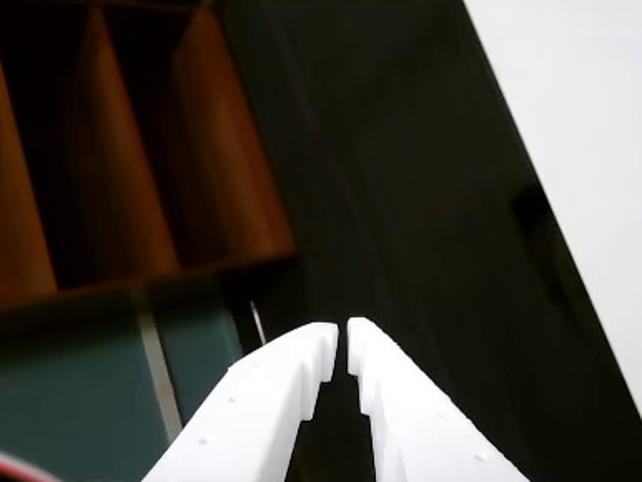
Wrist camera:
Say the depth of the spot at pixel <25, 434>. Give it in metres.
roughly 1.67 m

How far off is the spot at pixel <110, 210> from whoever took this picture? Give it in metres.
roughly 1.85 m

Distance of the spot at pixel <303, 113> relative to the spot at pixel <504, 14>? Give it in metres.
roughly 1.38 m

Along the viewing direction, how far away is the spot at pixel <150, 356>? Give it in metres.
roughly 1.89 m

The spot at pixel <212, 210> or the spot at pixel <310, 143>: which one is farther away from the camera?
the spot at pixel <212, 210>

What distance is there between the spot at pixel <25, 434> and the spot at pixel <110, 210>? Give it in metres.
roughly 0.71 m

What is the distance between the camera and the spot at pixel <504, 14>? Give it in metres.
roughly 0.35 m

